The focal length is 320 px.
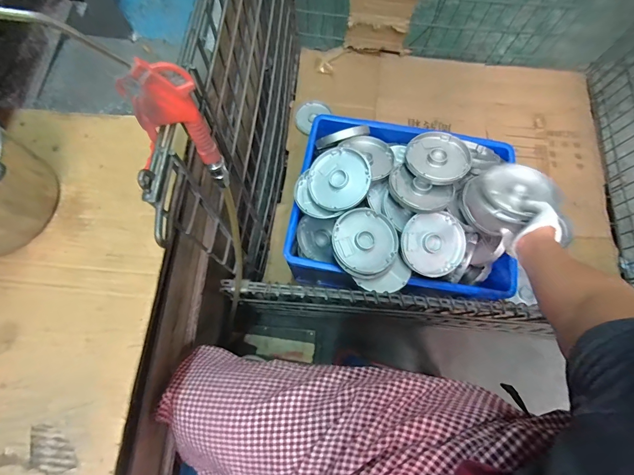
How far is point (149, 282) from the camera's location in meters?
0.339

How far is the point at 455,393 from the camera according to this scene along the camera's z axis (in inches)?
15.65

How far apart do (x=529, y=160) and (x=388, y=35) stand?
0.674 metres

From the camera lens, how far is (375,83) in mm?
1214

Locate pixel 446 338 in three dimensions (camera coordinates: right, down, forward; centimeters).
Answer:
(44.0, 34.4, 109.7)

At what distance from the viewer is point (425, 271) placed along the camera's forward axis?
27.27 inches

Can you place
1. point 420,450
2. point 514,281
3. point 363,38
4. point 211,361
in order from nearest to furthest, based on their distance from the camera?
point 420,450 → point 211,361 → point 514,281 → point 363,38

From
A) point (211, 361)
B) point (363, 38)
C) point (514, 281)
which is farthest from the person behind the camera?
point (363, 38)

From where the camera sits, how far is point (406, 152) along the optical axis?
0.740 metres

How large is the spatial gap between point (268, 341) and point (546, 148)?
1.172 m

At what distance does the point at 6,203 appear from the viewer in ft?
1.011

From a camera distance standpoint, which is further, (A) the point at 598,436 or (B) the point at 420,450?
(B) the point at 420,450

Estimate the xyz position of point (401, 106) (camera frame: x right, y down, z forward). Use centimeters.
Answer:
(31.6, -49.0, 121.0)

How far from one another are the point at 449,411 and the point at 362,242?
0.375m

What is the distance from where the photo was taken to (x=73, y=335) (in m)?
0.326

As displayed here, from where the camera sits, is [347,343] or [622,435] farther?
[347,343]

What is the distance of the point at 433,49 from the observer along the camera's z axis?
122.0 cm

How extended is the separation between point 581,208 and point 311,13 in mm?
1153

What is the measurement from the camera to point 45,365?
1.040 ft

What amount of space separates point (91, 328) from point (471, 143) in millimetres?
875

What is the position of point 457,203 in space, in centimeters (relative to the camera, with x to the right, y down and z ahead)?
(31.2, -7.5, 71.4)

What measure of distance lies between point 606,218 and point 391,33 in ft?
3.192

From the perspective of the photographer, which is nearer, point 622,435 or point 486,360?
point 622,435
